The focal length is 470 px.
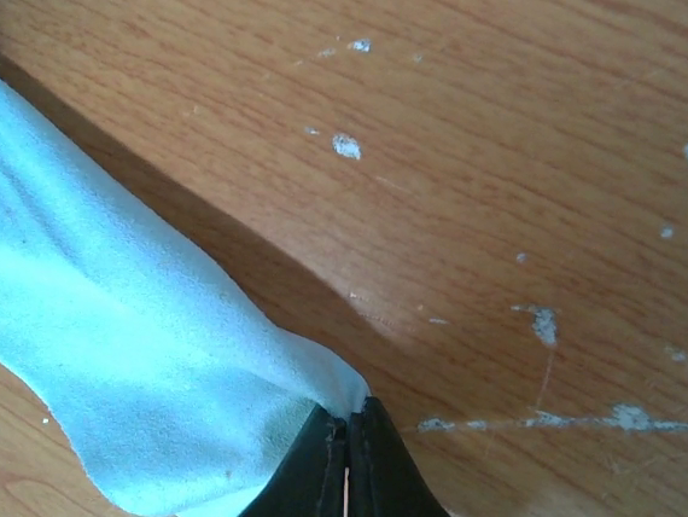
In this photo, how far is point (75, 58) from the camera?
4.17 inches

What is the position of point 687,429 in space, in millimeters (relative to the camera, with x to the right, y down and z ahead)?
(58, 29, 79)

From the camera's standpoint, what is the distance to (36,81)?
11.0cm

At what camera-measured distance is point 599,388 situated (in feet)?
0.27

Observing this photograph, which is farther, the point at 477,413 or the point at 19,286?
the point at 19,286

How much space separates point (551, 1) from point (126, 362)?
11.4cm

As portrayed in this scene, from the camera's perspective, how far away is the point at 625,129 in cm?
7.5

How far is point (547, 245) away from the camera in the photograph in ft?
0.27

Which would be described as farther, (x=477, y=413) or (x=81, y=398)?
(x=81, y=398)

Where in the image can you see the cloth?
(115, 367)

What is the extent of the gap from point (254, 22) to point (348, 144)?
31 millimetres

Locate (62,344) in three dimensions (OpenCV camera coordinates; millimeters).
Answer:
(-71, 22, 119)

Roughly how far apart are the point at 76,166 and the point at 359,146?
65 mm

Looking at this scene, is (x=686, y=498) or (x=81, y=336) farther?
(x=81, y=336)

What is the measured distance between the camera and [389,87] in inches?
3.36

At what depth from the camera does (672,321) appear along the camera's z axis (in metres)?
0.08

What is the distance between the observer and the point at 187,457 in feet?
0.35
